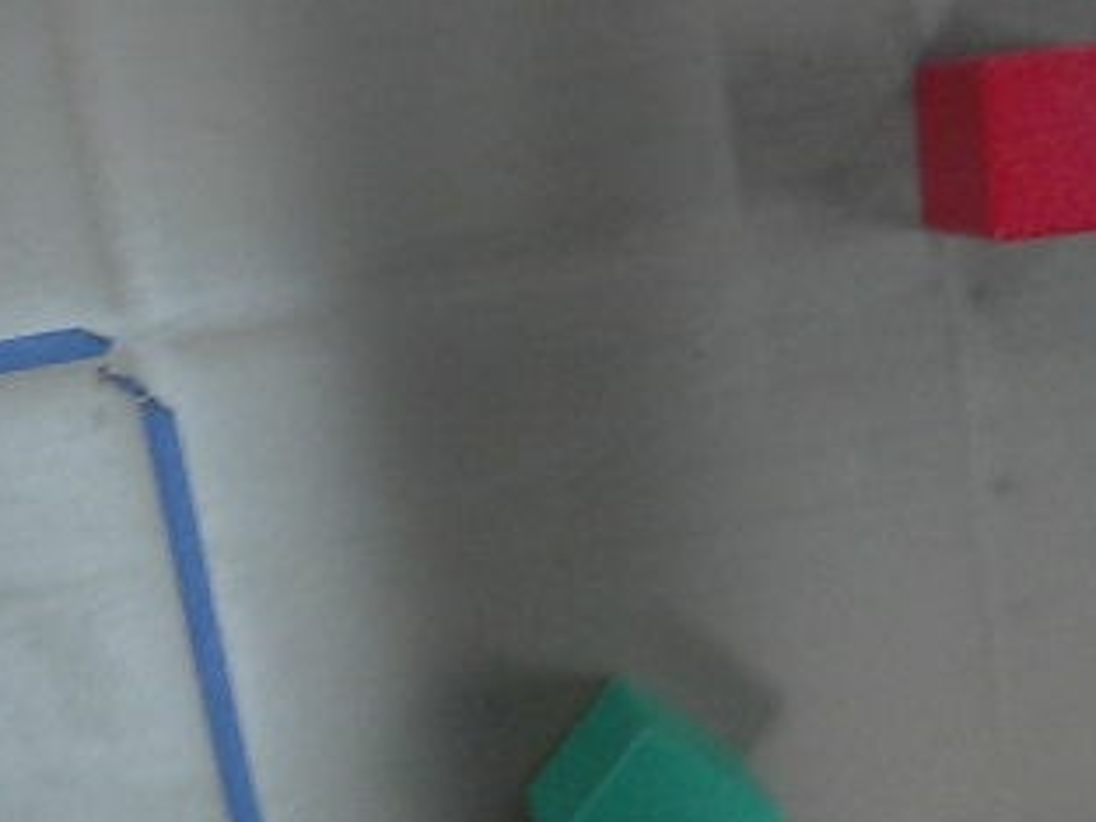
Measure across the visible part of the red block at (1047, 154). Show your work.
Actual size ≈ 4.7 cm
Endpoints: (1036, 54), (1056, 231)
Apparent size = √((1056 − 1036)² + (231 − 54)²) = 178 px
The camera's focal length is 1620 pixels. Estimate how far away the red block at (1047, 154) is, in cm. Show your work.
Depth = focal length × actual size / apparent size = 1620 × 4.7 / 178 = 42.8 cm
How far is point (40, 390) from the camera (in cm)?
50.8
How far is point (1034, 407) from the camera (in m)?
0.52
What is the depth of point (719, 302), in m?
0.51
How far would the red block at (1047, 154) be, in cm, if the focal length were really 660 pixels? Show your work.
Depth = focal length × actual size / apparent size = 660 × 4.7 / 178 = 17.4 cm
